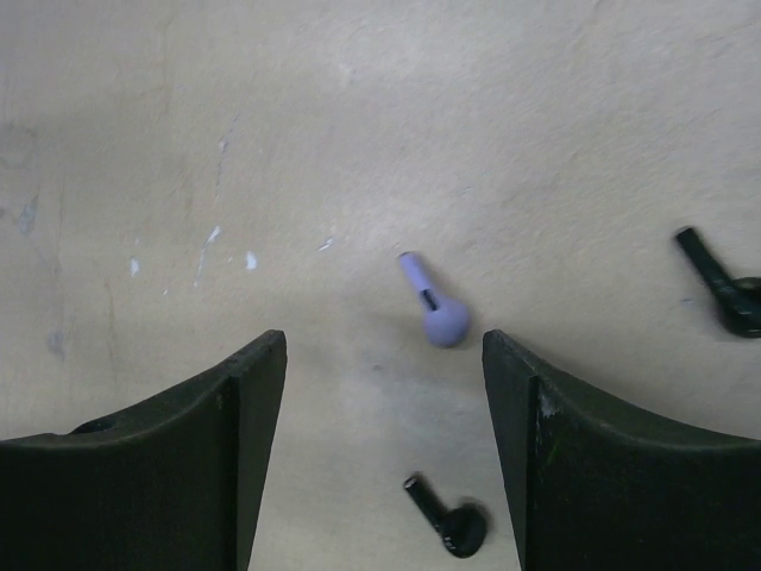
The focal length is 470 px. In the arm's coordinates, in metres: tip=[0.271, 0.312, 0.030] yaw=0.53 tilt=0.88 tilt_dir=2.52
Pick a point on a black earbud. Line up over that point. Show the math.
Black earbud: pixel (739, 296)
Spot straight below the gripper: (407, 331)
Error right in the image ~ 0.094 m
Error up in the image ~ 0.018 m
Image right, in the arm's axes = (cos(yaw), sin(yaw)) = (cos(0.53), sin(0.53)) = (0.863, 0.506)
Image up, in the arm's axes = (-sin(yaw), cos(yaw)) = (-0.506, 0.863)
Move = error right * image right + error up * image up = 0.094 * (0.863, 0.506) + 0.018 * (-0.506, 0.863) = (0.072, 0.063) m
New position = tip + move = (0.271, 0.312) + (0.072, 0.063) = (0.343, 0.375) m
Distance to move = sqrt(0.072**2 + 0.063**2) = 0.096 m
Lined up already (within 0.02 m)? 0.096 >= 0.02, so no
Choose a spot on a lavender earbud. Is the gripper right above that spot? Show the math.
Lavender earbud: pixel (445, 320)
Spot straight below the gripper: (407, 331)
Error right in the image ~ 0.016 m
Error up in the image ~ 0.006 m
Image right, in the arm's axes = (cos(yaw), sin(yaw)) = (cos(0.53), sin(0.53)) = (0.863, 0.506)
Image up, in the arm's axes = (-sin(yaw), cos(yaw)) = (-0.506, 0.863)
Move = error right * image right + error up * image up = 0.016 * (0.863, 0.506) + 0.006 * (-0.506, 0.863) = (0.011, 0.013) m
New position = tip + move = (0.271, 0.312) + (0.011, 0.013) = (0.282, 0.325) m
Distance to move = sqrt(0.011**2 + 0.013**2) = 0.017 m
Lined up (within 0.02 m)? 0.017 < 0.02, so yes
